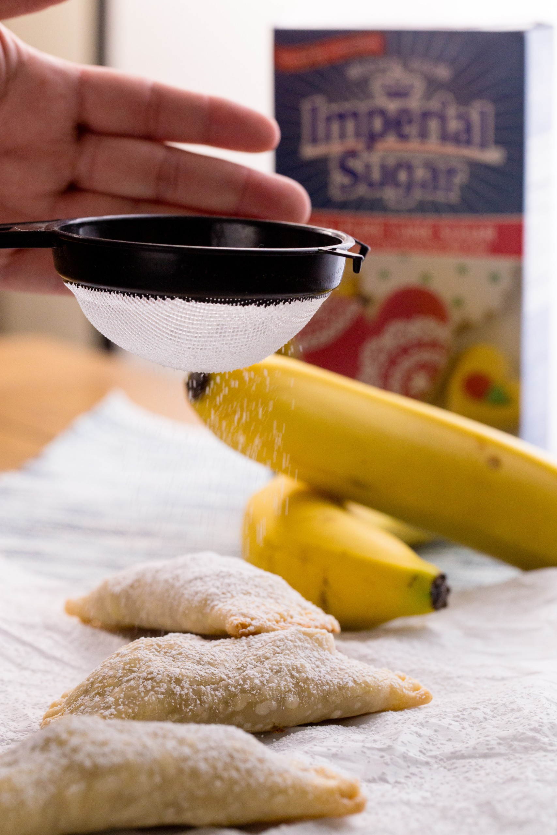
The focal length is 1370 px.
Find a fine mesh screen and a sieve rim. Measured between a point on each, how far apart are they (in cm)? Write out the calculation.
Fine mesh screen: at (194, 327), depth: about 39.6 cm
Sieve rim: at (214, 251), depth: about 37.0 cm
Offset across the image: about 2.0 cm
Depth offset = 39.6 - 37.0 = 2.6 cm
Total distance = sqrt(offset across the image^2 + depth offset^2) = sqrt(2.0^2 + 2.6^2) = 3.3 cm
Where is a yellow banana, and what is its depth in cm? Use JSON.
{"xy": [336, 558], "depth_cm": 46.1}
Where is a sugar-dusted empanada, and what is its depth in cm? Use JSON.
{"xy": [236, 680], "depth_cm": 37.9}
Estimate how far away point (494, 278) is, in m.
0.584
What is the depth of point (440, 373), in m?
0.594
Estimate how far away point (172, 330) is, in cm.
39.7
